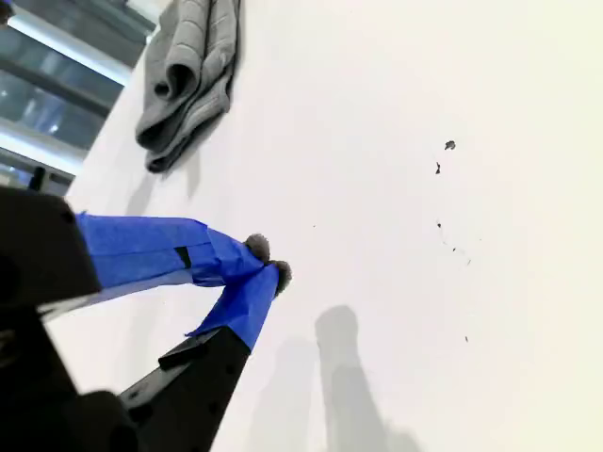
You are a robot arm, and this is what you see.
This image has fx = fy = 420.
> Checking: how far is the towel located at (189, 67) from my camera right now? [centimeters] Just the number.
31.7
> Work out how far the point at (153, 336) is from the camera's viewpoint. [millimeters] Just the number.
253
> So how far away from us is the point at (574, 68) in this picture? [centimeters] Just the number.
11.8
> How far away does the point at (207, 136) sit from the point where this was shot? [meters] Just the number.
0.301
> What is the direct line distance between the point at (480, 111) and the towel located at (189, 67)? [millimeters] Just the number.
243
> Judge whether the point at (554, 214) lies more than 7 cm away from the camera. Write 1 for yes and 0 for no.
1
